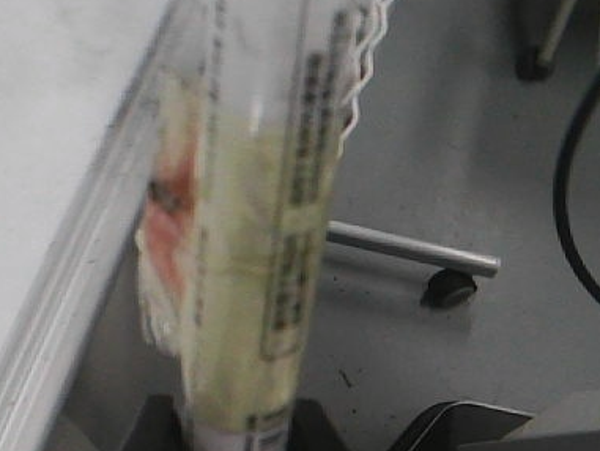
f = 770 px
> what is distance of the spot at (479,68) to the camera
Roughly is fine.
141 cm
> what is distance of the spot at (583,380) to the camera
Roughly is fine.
115 cm
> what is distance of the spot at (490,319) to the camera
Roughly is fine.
118 cm
